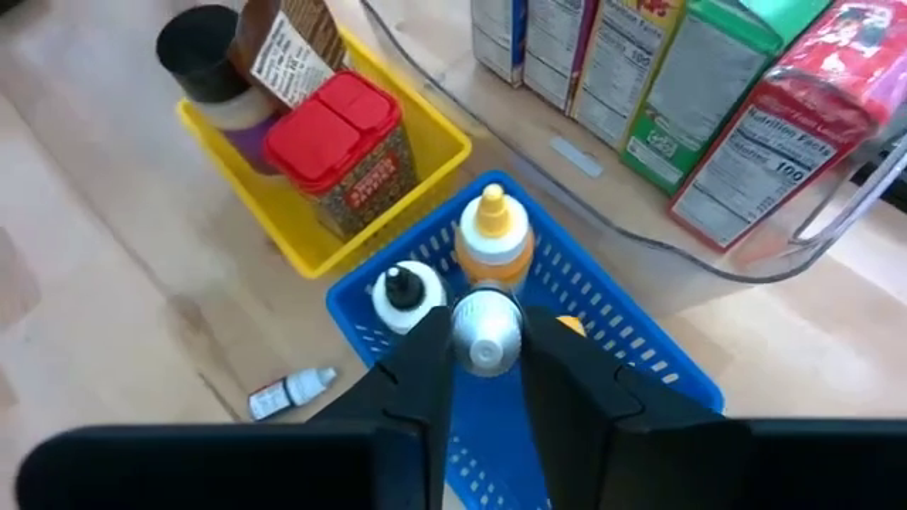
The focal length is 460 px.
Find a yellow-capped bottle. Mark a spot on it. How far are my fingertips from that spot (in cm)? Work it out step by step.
Where the fingertips would meet: at (495, 332), depth ≈ 10.9 cm
Yellow-capped bottle: at (496, 240), depth ≈ 18.2 cm
Ahead = object depth - fingertip depth = 18.2 - 10.9 = 7.3 cm
Right of the fingertips ≈ 0.7 cm
Down from the fingertips ≈ -2.4 cm
Total distance = sqrt(ahead^2 + right^2 + down^2) = sqrt(7.3^2 + 0.7^2 + (-2.4)^2) = 7.7 cm
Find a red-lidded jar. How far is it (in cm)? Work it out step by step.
Location: (337, 143)
Opposite edges: (302, 190), (399, 109)
Span in pixels = sqrt((399 - 302)^2 + (190 - 109)^2) = 126 px
True span ≈ 6.2 cm
Depth = focal length * true span / span in pixels = 460 * 6.2 / 126 = 22.6 cm
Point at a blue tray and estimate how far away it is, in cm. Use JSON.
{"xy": [496, 480], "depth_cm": 23.3}
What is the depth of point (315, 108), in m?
0.23
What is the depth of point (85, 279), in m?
0.30
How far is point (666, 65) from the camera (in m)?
0.22
